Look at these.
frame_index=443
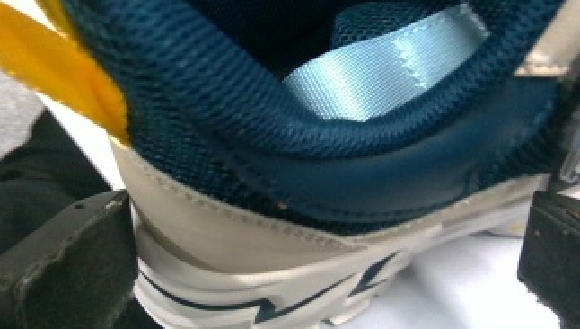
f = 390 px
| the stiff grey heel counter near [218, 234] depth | 8.9 cm |
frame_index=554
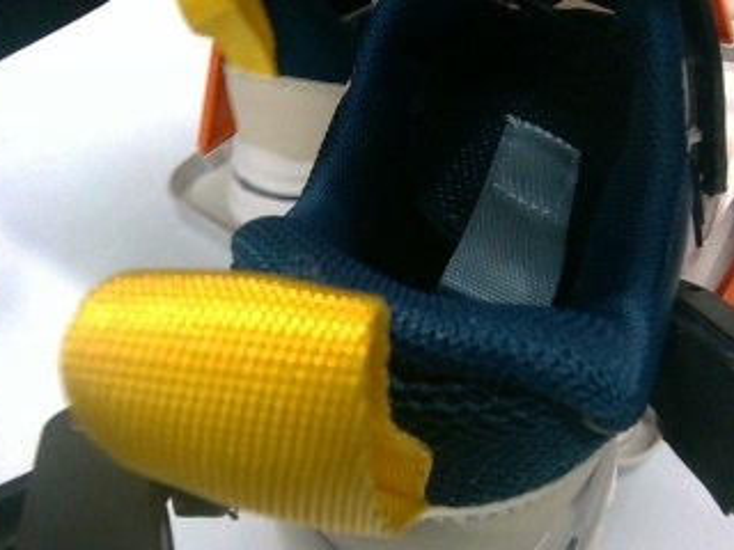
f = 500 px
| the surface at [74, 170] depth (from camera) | 28.8 cm |
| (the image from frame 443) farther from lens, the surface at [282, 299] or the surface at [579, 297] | The surface at [282, 299] |
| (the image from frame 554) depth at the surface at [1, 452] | 19.0 cm |
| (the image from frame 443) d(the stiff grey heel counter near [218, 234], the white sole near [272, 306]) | 4.4 cm |
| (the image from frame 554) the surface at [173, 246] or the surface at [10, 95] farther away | The surface at [10, 95] |
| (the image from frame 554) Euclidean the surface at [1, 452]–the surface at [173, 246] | 10.1 cm |
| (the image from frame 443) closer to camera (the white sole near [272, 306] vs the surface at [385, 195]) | The surface at [385, 195] |
